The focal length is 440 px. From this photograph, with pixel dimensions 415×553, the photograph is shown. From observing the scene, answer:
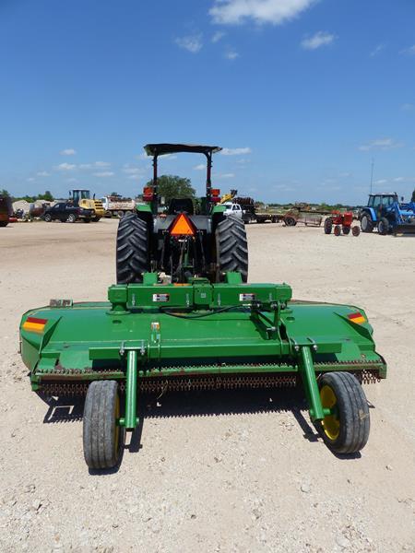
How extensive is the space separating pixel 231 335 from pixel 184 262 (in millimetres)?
1912

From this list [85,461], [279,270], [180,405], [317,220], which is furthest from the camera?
[317,220]

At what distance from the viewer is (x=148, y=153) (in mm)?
6367

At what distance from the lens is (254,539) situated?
208 cm

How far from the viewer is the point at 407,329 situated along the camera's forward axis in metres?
5.46

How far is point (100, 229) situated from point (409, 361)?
2030 cm

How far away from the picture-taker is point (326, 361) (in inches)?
125

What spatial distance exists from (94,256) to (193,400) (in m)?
9.25

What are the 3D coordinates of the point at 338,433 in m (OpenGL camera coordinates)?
(0.81, -0.97, -2.73)

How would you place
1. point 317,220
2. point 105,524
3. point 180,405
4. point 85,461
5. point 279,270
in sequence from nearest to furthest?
1. point 105,524
2. point 85,461
3. point 180,405
4. point 279,270
5. point 317,220

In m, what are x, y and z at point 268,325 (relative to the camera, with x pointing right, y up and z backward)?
(0.48, -0.39, -3.48)

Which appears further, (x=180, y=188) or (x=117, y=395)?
(x=180, y=188)

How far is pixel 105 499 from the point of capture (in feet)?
7.73

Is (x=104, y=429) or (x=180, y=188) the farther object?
(x=180, y=188)

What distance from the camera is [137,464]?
2.66 m

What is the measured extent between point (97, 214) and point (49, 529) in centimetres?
2918

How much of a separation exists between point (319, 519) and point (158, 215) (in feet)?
15.4

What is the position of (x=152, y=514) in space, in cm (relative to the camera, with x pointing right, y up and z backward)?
(-28, -120, -224)

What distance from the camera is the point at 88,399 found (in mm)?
2639

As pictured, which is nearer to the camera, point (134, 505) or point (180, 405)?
point (134, 505)

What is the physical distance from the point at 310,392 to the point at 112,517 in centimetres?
140

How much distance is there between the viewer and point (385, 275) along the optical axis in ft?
31.4

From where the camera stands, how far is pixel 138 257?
5.70 m
